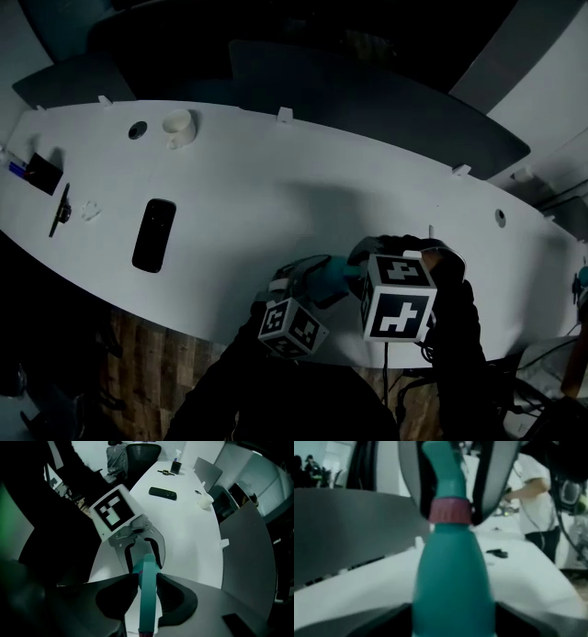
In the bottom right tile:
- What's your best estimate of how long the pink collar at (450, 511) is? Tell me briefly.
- About 2.6 cm, I think.
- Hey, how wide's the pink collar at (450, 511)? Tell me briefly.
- Probably around 1.5 cm.
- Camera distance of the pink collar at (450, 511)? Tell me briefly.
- Close to 6.8 cm.
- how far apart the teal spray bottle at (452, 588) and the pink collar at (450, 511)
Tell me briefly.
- approx 4.5 cm
